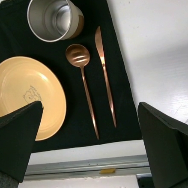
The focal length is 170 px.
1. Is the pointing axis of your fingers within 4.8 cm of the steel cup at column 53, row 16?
No
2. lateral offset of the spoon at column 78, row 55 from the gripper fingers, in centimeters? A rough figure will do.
3 cm to the left or so.
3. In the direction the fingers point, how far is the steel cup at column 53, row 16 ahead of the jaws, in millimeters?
227 mm more.
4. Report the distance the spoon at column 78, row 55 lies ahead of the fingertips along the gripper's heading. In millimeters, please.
Something like 178 mm.
